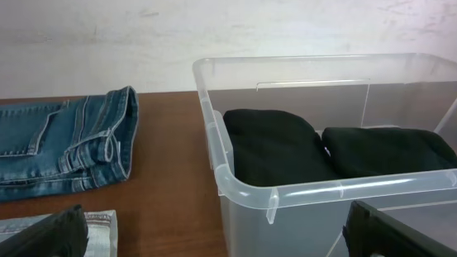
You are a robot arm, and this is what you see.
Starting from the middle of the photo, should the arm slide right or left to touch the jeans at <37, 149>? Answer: left
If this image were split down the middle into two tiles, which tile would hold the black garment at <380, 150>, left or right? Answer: right
